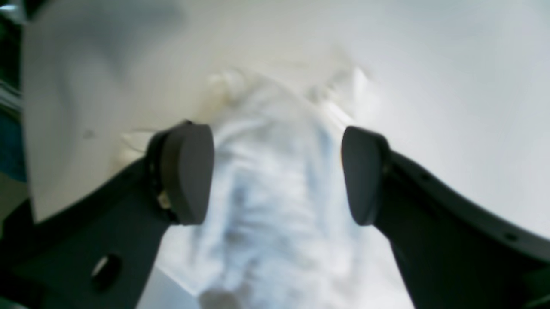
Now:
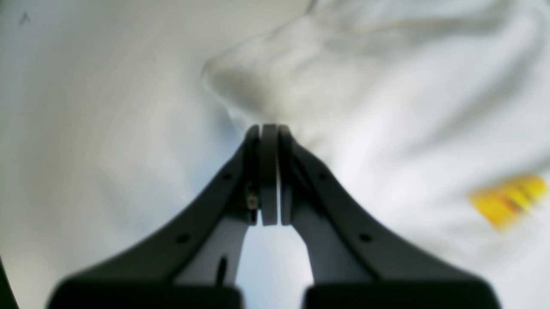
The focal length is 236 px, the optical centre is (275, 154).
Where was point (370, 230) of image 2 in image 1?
on the gripper
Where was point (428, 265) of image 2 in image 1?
on the gripper
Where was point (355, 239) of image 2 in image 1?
on the gripper
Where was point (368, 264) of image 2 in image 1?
on the gripper
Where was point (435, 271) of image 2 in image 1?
on the gripper
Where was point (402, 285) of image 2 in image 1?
on the gripper
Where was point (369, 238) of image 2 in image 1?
on the gripper
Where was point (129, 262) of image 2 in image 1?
on the gripper
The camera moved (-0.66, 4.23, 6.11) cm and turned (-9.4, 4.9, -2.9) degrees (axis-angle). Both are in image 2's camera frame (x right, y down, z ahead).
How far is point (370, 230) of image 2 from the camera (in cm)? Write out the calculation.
Same point in image 1: it moves with the camera, so can't triangulate
Estimated depth ≈ 6.1 cm
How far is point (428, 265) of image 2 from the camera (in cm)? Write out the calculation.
Same point in image 1: it moves with the camera, so can't triangulate
Estimated depth ≈ 5.1 cm
